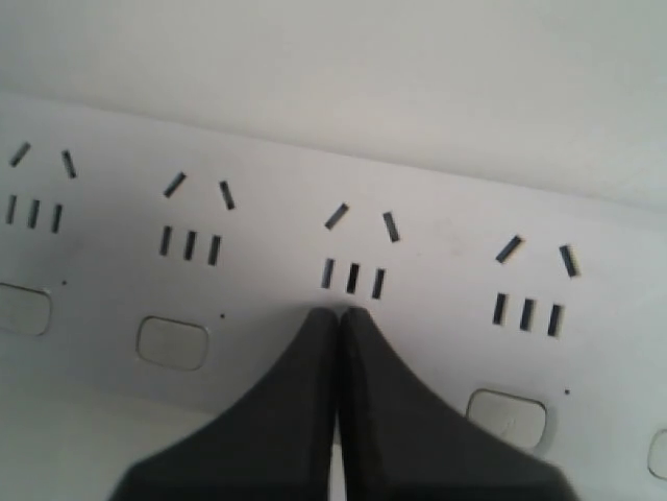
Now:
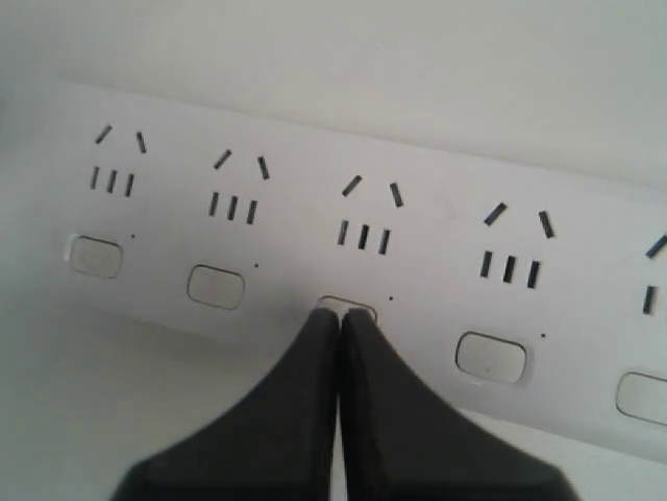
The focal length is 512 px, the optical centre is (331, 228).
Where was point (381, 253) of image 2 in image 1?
[375, 297]
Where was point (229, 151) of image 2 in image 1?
[183, 174]
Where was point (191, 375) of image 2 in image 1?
[146, 444]
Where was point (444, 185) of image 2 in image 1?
[448, 215]
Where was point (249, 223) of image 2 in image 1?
[212, 264]
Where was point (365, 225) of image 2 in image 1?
[354, 265]
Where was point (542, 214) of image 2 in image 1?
[563, 249]
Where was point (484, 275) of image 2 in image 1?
[497, 321]
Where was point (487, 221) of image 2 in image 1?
[499, 258]
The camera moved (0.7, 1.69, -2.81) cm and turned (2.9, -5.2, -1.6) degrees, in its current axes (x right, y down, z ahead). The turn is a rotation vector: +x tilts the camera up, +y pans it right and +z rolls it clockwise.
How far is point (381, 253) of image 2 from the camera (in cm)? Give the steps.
In image 1: (375, 297)
Lens distortion: small
With the camera's turn undone = (375, 297) rotated by (-2.9, 5.2, 1.6) degrees = (421, 326)
Parallax in y = 326 − 253 = 73 px
Pixels from centre = 326 − 228 = 98 px
Depth = (focal length × move down − pixels from centre × move ahead) / parallax = (512 × 1.69 − 98 × (-2.81)) / 73 = (865.28 − (-275.38)) / 73 = 1140.66 / 73 = 15.6 cm
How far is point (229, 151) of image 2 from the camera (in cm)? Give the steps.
In image 1: (183, 174)
Lens distortion: small
With the camera's turn undone = (183, 174) rotated by (-2.9, 5.2, 1.6) degrees = (234, 198)
Parallax in y = 198 − 151 = 47 px
Pixels from centre = 198 − 228 = -30 px
Depth = (focal length × move down − pixels from centre × move ahead) / parallax = (512 × 1.69 − (-30) × (-2.81)) / 47 = (865.28 − 84.3) / 47 = 780.98 / 47 = 16.6 cm
